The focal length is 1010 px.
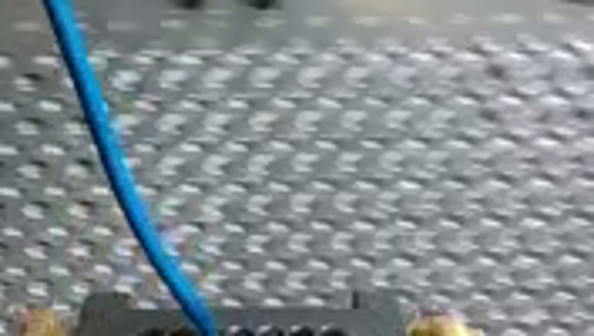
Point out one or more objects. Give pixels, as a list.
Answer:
- blue cable (65,42)

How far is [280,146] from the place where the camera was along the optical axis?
0.45 meters

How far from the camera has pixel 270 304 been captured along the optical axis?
47.6cm

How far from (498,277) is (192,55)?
0.18m

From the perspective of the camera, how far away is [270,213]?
45.7cm

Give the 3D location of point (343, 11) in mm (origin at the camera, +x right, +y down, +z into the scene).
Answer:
(19, -65, 424)

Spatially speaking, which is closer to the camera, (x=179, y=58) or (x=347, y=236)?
(x=179, y=58)

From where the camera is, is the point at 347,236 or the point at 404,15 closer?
the point at 404,15

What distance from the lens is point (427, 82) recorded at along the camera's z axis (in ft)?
1.45

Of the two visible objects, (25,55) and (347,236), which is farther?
(347,236)

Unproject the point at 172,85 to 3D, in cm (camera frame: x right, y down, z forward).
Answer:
(-5.3, -3.5, 42.8)

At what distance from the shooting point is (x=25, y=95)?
0.42 meters

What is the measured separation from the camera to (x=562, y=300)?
19.52 inches

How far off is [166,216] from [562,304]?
197 mm

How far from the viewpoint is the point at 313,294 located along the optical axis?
1.564 feet

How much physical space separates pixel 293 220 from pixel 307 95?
0.06 m

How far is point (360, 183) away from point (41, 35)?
0.505 feet

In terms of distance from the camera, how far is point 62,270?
457 millimetres
